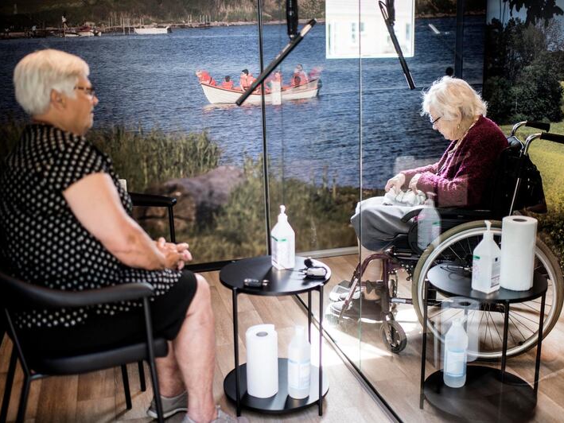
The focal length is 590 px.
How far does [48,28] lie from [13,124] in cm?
59

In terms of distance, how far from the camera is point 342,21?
2.45 metres

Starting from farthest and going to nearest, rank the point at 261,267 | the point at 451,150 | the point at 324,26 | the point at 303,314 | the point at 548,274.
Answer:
the point at 303,314
the point at 324,26
the point at 261,267
the point at 451,150
the point at 548,274

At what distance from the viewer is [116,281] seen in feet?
5.67

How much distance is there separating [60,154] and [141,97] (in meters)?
2.09

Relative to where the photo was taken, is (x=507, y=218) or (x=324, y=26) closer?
(x=507, y=218)

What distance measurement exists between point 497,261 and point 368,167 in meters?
0.73

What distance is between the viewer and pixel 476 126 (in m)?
1.72

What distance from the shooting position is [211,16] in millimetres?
3566

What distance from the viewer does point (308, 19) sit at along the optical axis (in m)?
2.85

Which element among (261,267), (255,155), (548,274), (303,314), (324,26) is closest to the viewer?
(548,274)

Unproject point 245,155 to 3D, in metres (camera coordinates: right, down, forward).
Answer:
(-0.24, -0.36, 3.81)

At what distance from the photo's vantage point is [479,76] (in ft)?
5.38

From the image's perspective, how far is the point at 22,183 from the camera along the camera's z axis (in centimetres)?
160

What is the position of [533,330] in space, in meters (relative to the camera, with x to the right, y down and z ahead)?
(0.76, 0.36, 1.78)

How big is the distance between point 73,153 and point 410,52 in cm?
114

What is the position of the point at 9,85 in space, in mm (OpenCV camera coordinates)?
(-1569, -725, 3375)

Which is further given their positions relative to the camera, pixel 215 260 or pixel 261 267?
pixel 215 260

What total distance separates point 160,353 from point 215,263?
2.18 meters

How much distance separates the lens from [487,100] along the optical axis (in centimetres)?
162

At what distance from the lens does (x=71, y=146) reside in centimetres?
160

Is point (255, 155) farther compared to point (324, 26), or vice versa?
point (255, 155)

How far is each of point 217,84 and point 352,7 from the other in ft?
4.95
